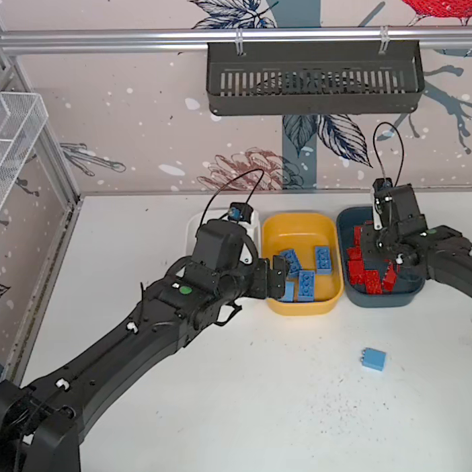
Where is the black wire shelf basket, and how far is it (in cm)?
(277, 79), 108.1 cm
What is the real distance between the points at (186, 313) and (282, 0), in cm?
65.3
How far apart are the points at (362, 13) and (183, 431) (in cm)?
84.6
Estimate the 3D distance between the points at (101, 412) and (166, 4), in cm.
75.0
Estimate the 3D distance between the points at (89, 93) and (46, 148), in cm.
18.2
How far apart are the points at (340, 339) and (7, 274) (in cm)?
69.6
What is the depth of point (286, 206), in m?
1.25
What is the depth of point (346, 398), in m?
0.90
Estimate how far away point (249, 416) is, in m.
0.88
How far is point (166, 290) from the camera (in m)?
0.61
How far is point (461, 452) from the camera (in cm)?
83.9
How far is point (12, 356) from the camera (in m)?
1.01
